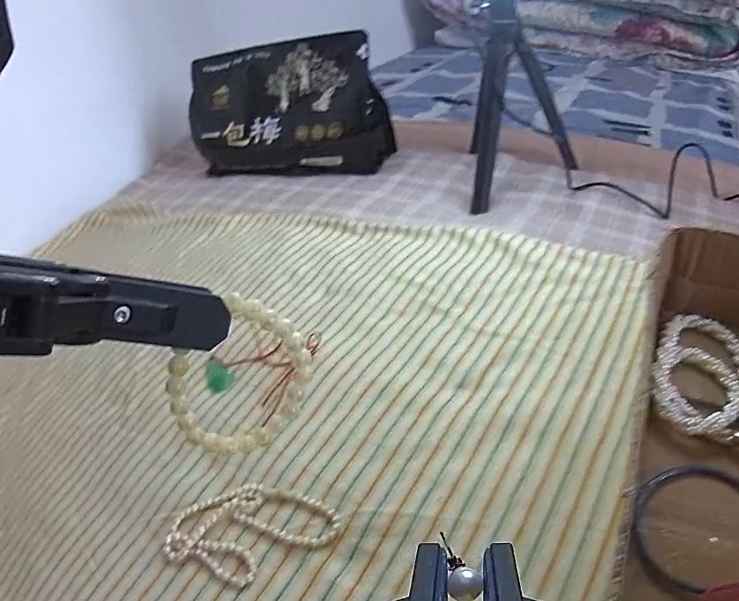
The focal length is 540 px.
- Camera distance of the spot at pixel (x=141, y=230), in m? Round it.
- Around 0.55 meters.
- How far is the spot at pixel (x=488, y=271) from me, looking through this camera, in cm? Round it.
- Looks like 37 centimeters.
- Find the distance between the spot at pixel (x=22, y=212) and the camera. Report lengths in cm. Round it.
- Somewhere near 56 centimeters.
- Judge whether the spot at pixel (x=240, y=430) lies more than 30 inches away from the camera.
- Nope.
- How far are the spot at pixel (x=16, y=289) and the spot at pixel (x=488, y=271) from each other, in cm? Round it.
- ~31 centimeters
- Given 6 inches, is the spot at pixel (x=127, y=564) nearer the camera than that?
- Nope.
